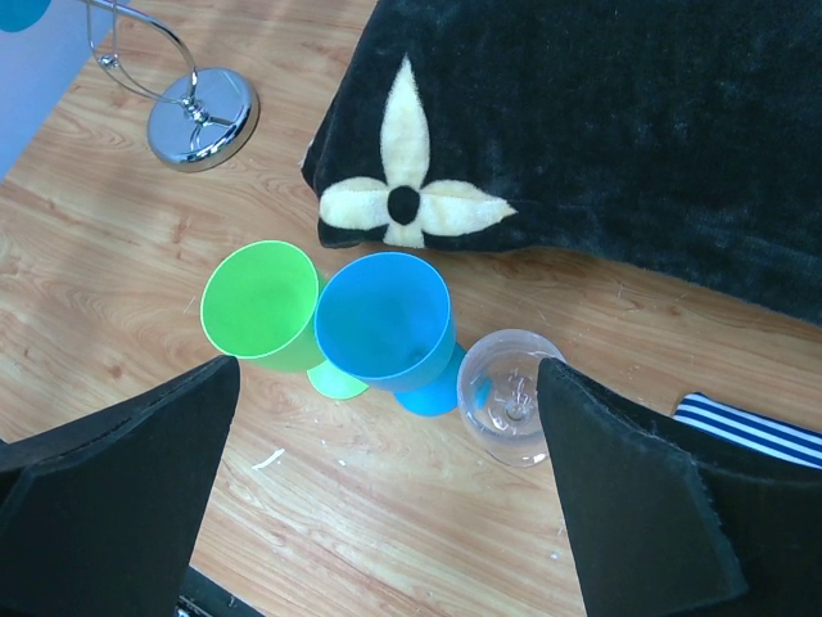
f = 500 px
[request] To centre the green cup at <261, 295> in the photo, should the green cup at <261, 295> be slid right or left, as seen from the camera?
[reply] right
[request] In a right-to-left scan of the image, is the green cup at <261, 295> met before or after the midpoint?
[reply] after
